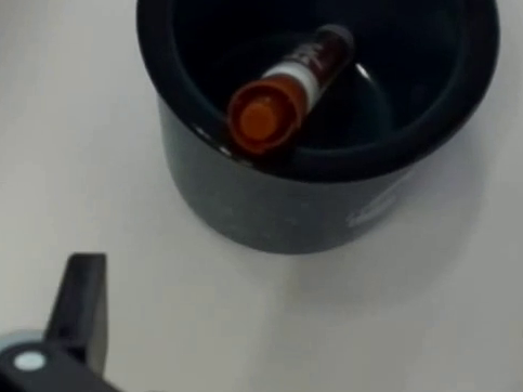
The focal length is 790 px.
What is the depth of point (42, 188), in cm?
31.1
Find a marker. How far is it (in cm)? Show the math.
Location: (271, 105)
Opposite edges: (275, 65), (310, 111)
Size in the image = √((310 − 275)² + (111 − 65)²) = 58 px
Actual size ≈ 1.6 cm
Depth = focal length × actual size / size in the image = 790 × 1.6 / 58 = 21.8 cm
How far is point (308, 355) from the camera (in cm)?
28.4
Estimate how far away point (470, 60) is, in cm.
22.1
